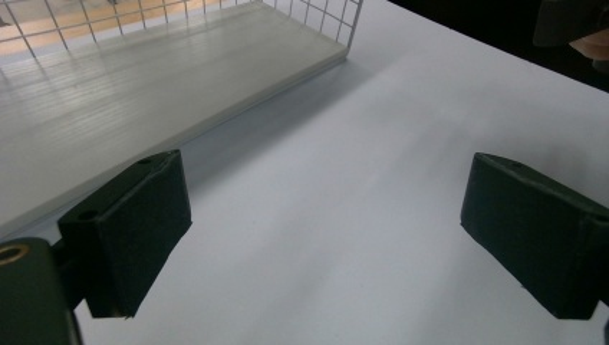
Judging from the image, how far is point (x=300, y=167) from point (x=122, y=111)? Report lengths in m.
0.144 m
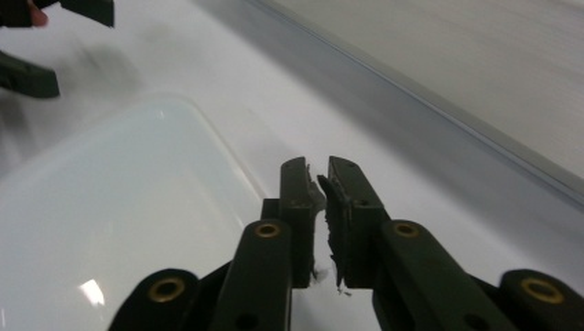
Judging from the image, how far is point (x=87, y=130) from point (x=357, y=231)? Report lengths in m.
0.253 m
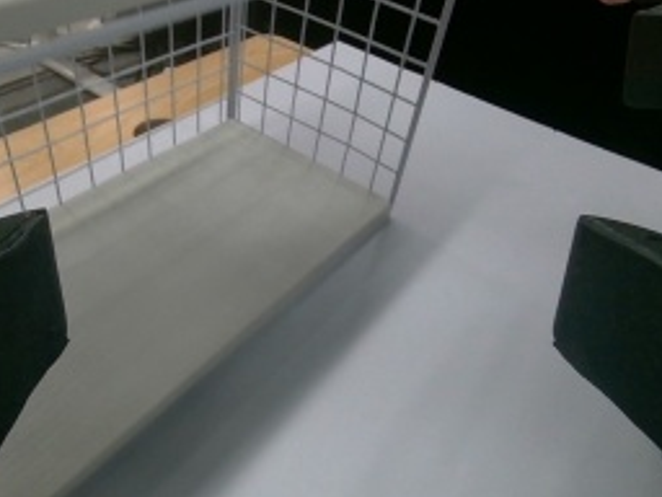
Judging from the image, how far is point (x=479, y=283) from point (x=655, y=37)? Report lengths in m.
0.263 m
